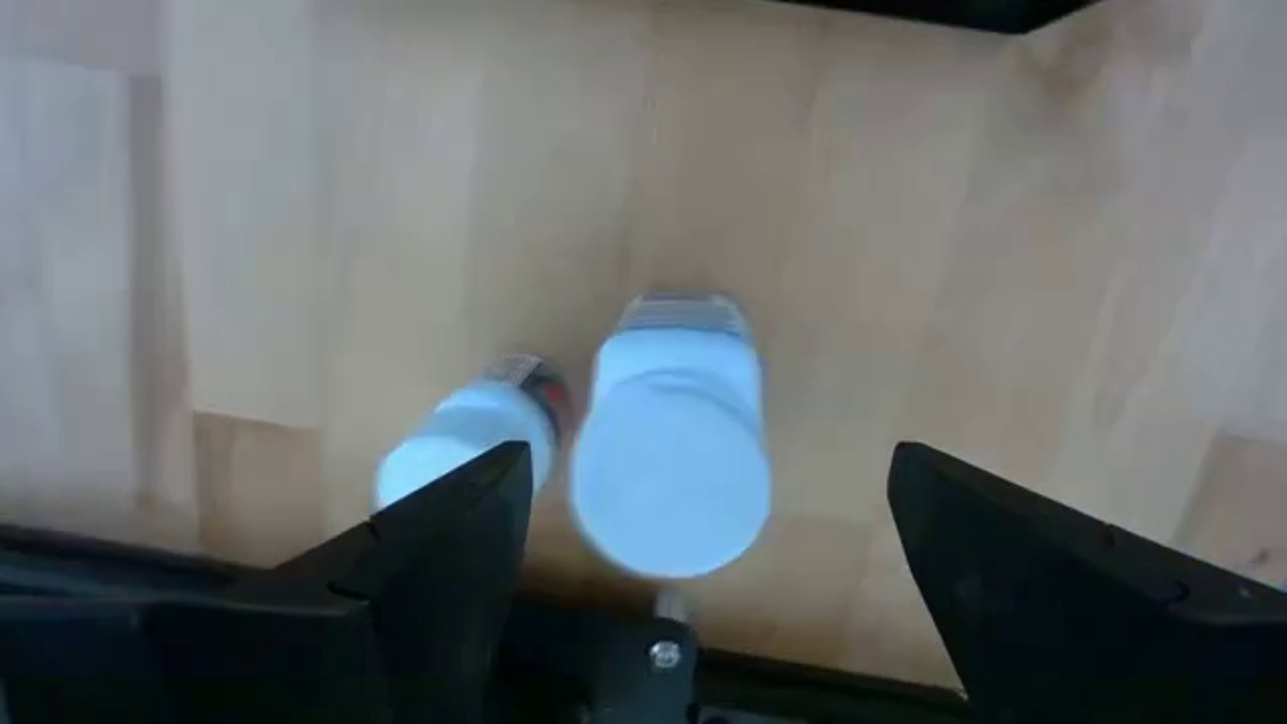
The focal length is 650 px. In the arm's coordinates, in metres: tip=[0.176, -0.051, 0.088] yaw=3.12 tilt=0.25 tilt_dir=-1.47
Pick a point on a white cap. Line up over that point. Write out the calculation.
White cap: pixel (672, 491)
Going straight down, the gripper lands at: (705, 461)
Error right in the image ≈ -0.006 m
Error up in the image ≈ -0.006 m
Image right, in the arm's axes = (cos(yaw), sin(yaw)) = (cos(3.12), sin(3.12)) = (-1.000, 0.022)
Image up, in the arm's axes = (-sin(yaw), cos(yaw)) = (-0.022, -1.000)
Move = error right × image right + error up × image up = -0.006 × (-1.000, 0.022) + (-0.006) × (-0.022, -1.000) = (0.006, 0.006) m
Goal = tip + move = (0.176, -0.051) + (0.006, 0.006) = (0.182, -0.045) m
Distance to move = √(0.006² + 0.006²) = 0.008 m
Already lined up (within 0.02 m)? 0.008 < 0.02, so yes
